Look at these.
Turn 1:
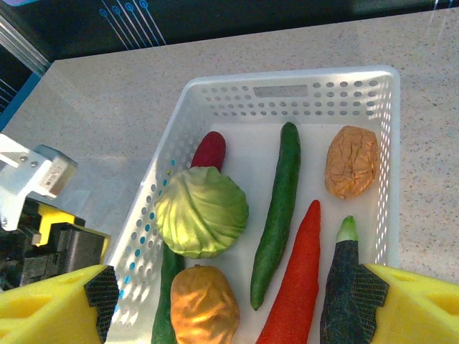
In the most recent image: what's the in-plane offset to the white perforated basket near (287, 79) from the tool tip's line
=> Jog 64 mm to the right and 27 mm up.
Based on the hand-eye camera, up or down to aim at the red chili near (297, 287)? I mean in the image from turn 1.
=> The gripper should go down.
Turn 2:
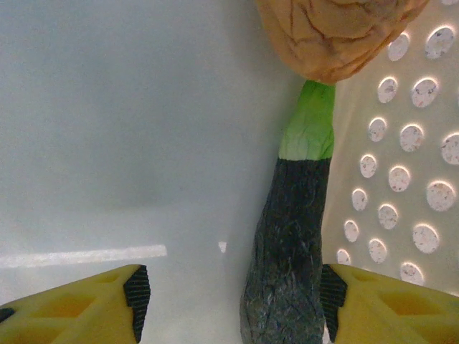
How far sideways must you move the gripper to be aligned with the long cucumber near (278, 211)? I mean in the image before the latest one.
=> About 50 mm to the right.
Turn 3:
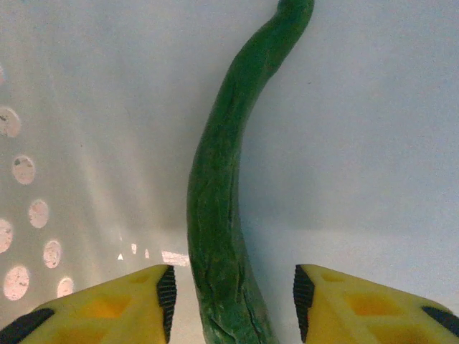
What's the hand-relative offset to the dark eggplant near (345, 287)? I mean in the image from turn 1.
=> Move the gripper 102 mm to the right, 131 mm down and 114 mm forward.
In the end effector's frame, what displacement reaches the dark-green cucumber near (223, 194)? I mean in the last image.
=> The dark-green cucumber near (223, 194) is 4 mm to the left, 27 mm up and 10 mm forward.
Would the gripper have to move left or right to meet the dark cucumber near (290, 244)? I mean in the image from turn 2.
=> Right, judging by the image.
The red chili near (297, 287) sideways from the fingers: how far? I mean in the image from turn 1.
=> 62 mm to the right to line up with the red chili near (297, 287).
